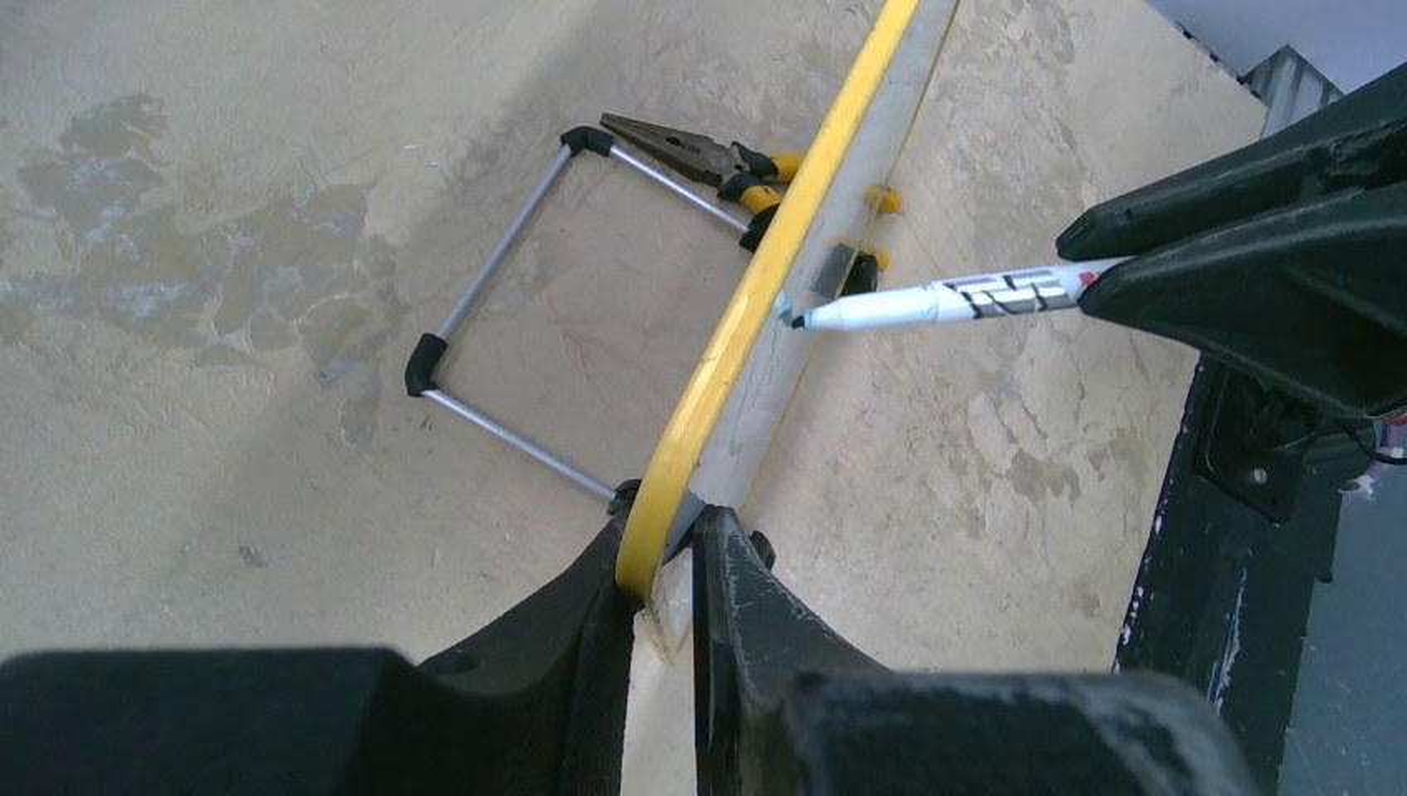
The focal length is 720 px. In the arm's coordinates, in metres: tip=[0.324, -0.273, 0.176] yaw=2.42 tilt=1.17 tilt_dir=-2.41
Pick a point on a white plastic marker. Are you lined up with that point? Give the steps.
White plastic marker: pixel (1042, 289)
Spot straight below the gripper: (586, 578)
Gap right in the picture ~ 0.074 m
Gap up in the picture ~ 0.049 m
Picture right, in the arm's axes = (cos(yaw), sin(yaw)) = (cos(2.42), sin(2.42)) = (-0.751, 0.661)
Picture up, in the arm's axes = (-sin(yaw), cos(yaw)) = (-0.661, -0.751)
Move = gap right * picture right + gap up * picture up = 0.074 * (-0.751, 0.661) + 0.049 * (-0.661, -0.751) = (-0.088, 0.012) m
Goal = tip + move = (0.324, -0.273) + (-0.088, 0.012) = (0.236, -0.261) m
Distance to move = sqrt((-0.088)**2 + 0.012**2) = 0.089 m
Lined up (within 0.02 m)? 0.089 >= 0.02, so no
